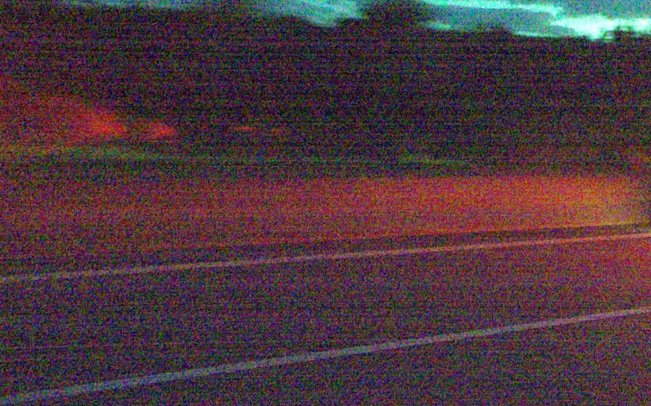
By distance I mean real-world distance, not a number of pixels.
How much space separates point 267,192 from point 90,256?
90.0 inches

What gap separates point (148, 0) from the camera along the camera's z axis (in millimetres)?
54562

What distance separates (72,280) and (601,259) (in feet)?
19.4

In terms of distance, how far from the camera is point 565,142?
43230mm

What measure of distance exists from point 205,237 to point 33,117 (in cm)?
4050

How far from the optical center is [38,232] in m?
8.95

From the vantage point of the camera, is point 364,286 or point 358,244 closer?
point 364,286

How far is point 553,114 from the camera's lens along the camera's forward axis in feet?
150

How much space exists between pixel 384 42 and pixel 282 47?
7.33 meters

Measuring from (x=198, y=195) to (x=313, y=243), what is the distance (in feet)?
5.21

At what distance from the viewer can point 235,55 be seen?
44.6m

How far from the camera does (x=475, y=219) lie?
36.2 feet

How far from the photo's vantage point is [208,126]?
1717 inches

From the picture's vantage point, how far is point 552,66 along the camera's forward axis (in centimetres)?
5166

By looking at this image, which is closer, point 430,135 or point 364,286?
point 364,286

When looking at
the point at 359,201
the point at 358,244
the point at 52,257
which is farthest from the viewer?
the point at 359,201

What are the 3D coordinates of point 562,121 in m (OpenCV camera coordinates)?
(15.49, -5.08, 45.20)

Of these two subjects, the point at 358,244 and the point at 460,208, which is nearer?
the point at 358,244

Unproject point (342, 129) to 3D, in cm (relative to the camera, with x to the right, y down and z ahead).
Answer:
(108, -425, 4346)

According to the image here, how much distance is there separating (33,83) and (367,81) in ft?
75.8

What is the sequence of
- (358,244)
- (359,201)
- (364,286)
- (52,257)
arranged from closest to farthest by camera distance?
(364,286), (52,257), (358,244), (359,201)

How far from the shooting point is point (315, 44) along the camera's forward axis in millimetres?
48617

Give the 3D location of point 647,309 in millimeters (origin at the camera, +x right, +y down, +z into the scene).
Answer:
(2818, 914, 6024)
